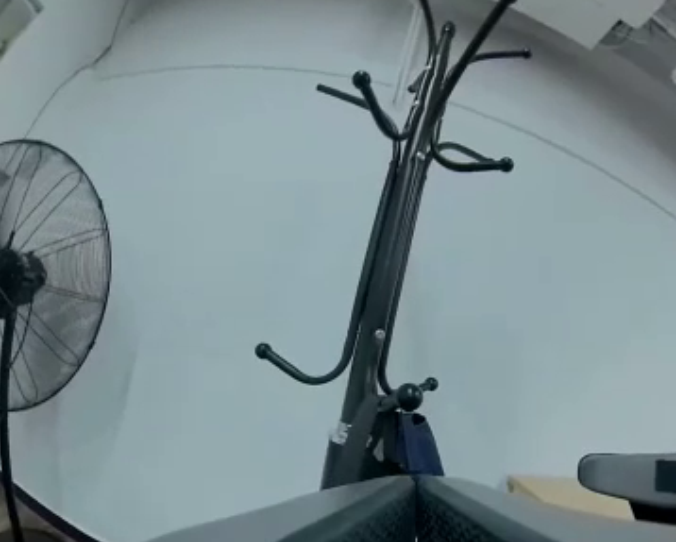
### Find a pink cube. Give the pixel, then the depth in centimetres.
not in this picture

### nearer the camera? the point at [244, 248] or the pole at [389, 235]
the pole at [389, 235]

